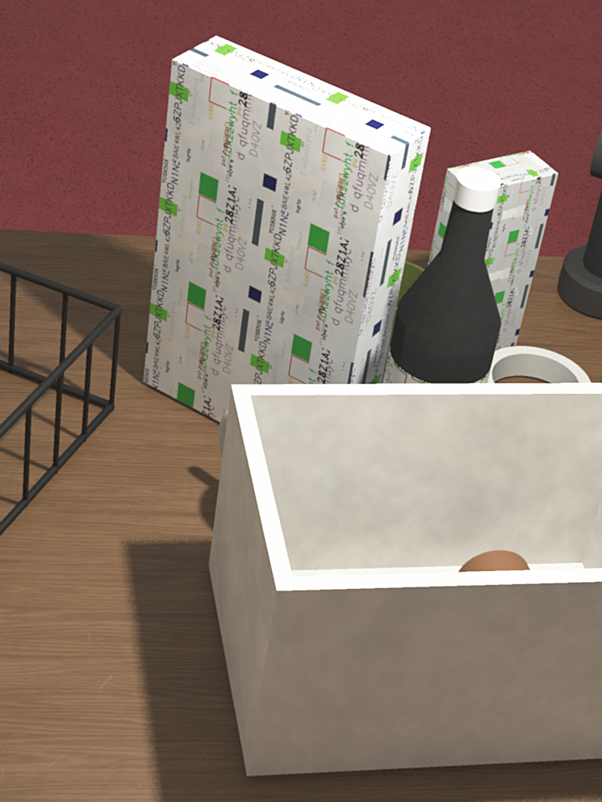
Input: If I'm looking through this camera, how far away is the box seen at <275, 229>? Tell me briefly.
Output: About 4.4 feet.
Input: What's the depth to point <137, 422>? Tell me briefly.
Output: Approximately 4.8 feet.
Input: Checking: how far is point <40, 189> from my camera right now? Tell me briefly.
Output: 10.1 feet.
